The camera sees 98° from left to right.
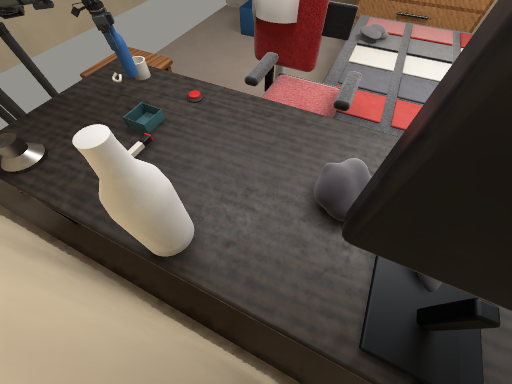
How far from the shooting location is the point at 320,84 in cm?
168.6

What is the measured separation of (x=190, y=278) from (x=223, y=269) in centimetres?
11.4

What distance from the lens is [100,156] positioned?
45.0 cm

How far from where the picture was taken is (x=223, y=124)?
3.926 ft

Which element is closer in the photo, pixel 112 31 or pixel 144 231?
pixel 144 231

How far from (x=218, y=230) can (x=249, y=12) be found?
357.6 cm

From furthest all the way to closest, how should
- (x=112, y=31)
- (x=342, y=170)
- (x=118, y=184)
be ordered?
(x=112, y=31), (x=342, y=170), (x=118, y=184)

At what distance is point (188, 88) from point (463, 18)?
3.272 metres

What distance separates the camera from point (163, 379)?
0.242 metres

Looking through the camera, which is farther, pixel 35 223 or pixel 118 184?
pixel 35 223

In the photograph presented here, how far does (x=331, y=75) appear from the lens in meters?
1.939

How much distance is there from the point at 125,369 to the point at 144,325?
0.271m

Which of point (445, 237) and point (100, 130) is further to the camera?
point (100, 130)

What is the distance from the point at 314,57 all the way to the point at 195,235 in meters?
1.548

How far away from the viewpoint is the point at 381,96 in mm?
1738

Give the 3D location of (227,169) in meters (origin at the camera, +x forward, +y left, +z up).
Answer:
(1.027, 0.131, 0.103)

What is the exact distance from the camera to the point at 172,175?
3.309ft

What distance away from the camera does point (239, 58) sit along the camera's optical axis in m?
3.077

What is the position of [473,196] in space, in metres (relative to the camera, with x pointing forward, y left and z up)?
(0.249, -0.242, -0.005)

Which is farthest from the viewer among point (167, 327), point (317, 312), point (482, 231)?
point (317, 312)

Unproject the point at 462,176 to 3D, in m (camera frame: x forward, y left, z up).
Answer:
(0.237, -0.218, 0.016)

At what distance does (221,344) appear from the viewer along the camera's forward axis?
88.8cm

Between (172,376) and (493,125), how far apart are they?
1.359ft
